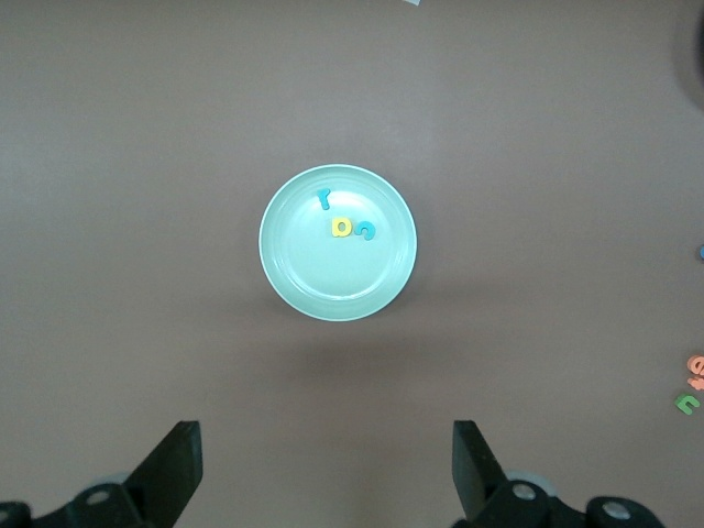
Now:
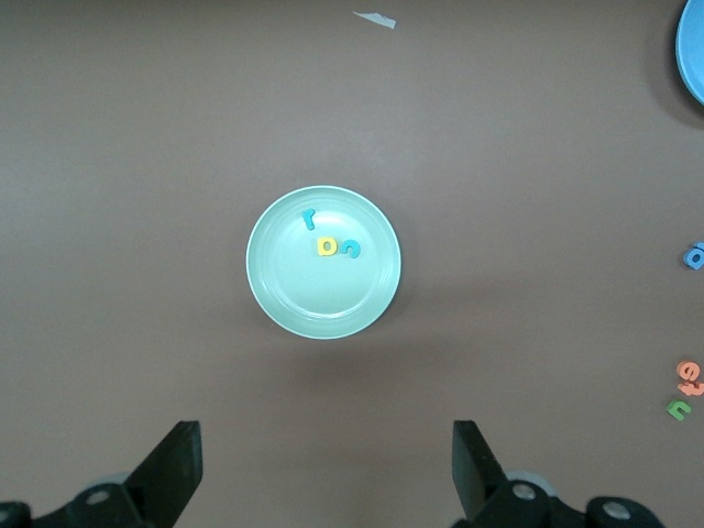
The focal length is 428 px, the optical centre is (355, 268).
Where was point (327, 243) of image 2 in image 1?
[342, 224]
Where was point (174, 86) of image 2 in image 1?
[190, 56]
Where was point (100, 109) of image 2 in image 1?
[113, 77]
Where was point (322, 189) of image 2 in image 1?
[339, 168]
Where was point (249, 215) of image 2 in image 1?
[262, 192]
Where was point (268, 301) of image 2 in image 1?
[280, 281]
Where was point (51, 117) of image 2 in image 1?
[61, 83]
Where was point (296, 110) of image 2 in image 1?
[315, 86]
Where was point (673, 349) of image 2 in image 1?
[685, 343]
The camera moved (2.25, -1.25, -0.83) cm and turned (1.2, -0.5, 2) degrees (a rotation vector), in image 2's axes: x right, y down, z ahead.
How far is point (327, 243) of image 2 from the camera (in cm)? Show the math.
Same point in image 1: (342, 224)
Lens distortion: small
Without the rotation = (342, 224) rotated by (-1.2, 0.5, -2) degrees = (344, 233)
Shift in x = 344 - 327 = 17 px
Pixels from centre = 344 - 355 = -11 px
Depth = (focal length * move right - pixels from centre * move ahead) / shift = (428 * 2.25 - (-11) * (-0.83)) / 17 = (963 - 9.13) / 17 = 953.87 / 17 = 56.1 cm
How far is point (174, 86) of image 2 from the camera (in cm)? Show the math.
Same point in image 1: (190, 56)
Lens distortion: small
Without the rotation = (190, 56) rotated by (-1.2, 0.5, -2) degrees = (189, 73)
Shift in x = 189 - 174 = 15 px
Pixels from centre = 189 - 355 = -166 px
Depth = (focal length * move right - pixels from centre * move ahead) / shift = (428 * 2.25 - (-166) * (-0.83)) / 15 = (963 - 137.78) / 15 = 825.22 / 15 = 55.0 cm
